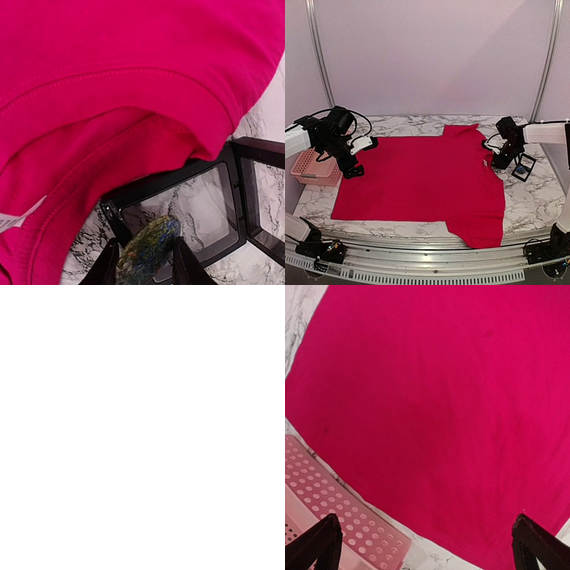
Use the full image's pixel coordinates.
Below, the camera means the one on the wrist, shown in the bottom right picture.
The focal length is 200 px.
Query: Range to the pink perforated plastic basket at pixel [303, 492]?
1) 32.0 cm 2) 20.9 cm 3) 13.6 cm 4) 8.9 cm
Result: 2) 20.9 cm
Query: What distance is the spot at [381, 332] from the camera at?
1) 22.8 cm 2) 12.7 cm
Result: 1) 22.8 cm
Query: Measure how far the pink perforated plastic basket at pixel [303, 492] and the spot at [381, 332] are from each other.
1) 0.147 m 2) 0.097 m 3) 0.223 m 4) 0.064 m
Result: 3) 0.223 m
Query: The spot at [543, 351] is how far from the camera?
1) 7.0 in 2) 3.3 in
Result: 1) 7.0 in
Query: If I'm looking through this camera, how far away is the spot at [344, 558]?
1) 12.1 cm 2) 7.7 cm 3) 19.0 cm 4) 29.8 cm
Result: 4) 29.8 cm
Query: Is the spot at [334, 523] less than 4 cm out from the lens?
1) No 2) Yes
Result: 1) No
